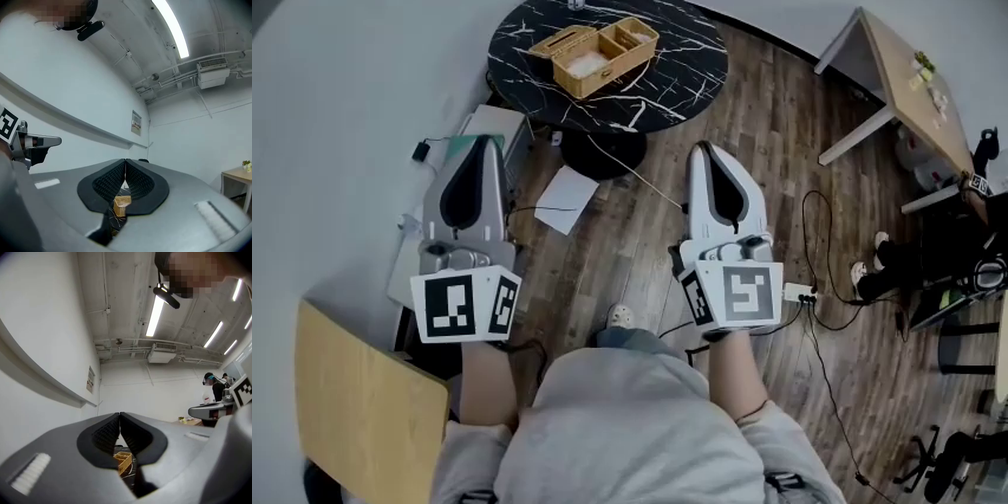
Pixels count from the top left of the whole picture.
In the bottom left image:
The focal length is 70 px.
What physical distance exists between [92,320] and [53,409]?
6.129 feet

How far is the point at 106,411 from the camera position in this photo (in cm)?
185.5

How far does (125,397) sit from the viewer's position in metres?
2.108

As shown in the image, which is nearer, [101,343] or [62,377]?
[62,377]

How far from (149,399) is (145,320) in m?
2.222

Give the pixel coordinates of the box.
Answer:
[122, 461]

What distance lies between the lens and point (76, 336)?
2.772 ft

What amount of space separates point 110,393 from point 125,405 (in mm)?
559

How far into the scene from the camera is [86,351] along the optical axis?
1.288 metres

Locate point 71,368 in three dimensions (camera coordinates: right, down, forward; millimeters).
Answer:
(-674, -113, 764)

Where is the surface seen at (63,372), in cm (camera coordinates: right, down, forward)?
(-65.2, -5.4, 62.0)

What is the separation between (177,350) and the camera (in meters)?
2.605

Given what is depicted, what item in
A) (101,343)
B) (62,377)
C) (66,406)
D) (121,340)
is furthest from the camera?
(101,343)

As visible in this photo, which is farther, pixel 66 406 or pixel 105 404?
pixel 105 404

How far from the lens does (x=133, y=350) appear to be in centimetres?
234.5

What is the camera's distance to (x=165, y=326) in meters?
1.953

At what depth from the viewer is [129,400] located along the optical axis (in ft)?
6.821

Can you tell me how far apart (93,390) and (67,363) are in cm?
108.0
